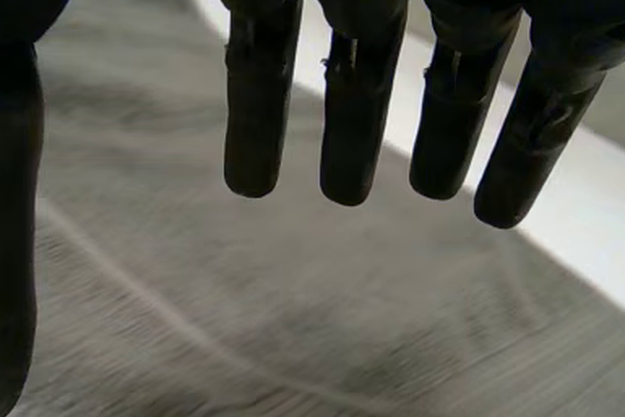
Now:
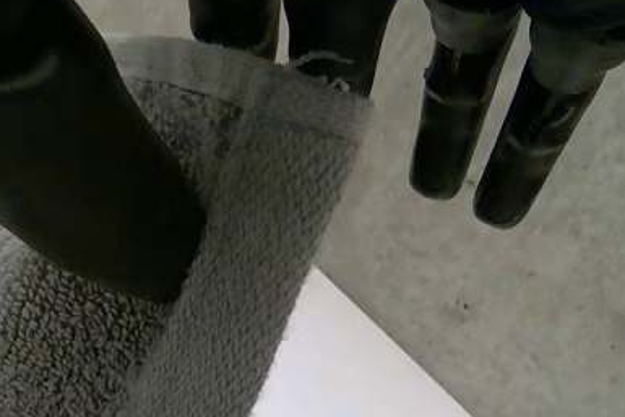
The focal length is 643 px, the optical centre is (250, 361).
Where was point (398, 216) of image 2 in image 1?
out of view
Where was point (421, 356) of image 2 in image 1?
out of view
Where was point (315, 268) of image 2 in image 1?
[579, 128]
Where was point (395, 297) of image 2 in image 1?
out of view
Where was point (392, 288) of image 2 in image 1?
out of view
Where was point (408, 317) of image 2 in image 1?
out of view
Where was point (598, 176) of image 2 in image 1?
out of view
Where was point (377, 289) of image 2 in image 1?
out of view
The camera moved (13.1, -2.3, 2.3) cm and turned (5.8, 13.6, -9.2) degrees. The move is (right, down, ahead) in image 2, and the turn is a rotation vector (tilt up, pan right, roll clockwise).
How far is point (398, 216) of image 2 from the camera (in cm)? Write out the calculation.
Same point in image 1: out of view, so can't triangulate
Depth ≈ 66.3 cm
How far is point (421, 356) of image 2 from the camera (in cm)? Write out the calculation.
Same point in image 1: out of view, so can't triangulate
Depth ≈ 66.9 cm
